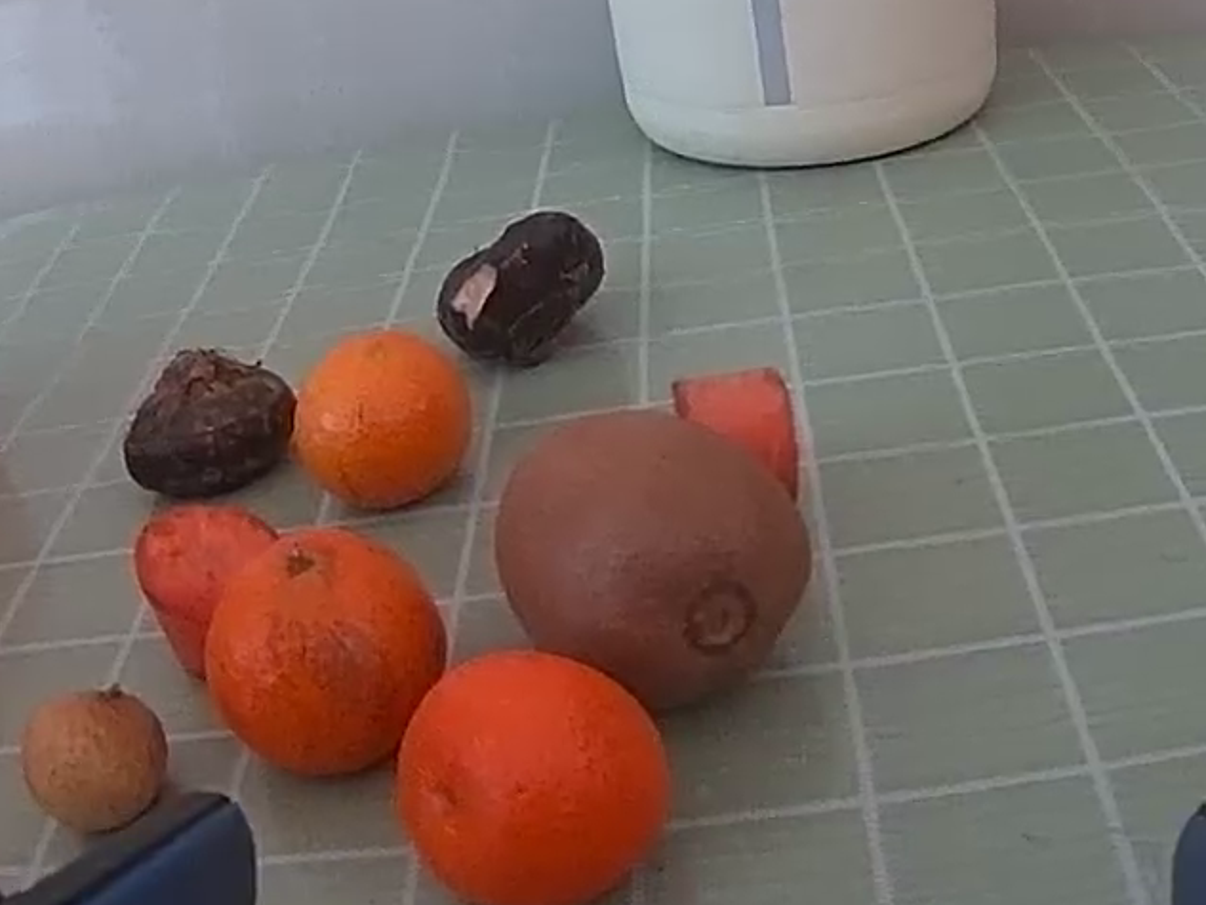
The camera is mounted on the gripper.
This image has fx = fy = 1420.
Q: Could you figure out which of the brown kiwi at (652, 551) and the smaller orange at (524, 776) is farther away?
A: brown kiwi
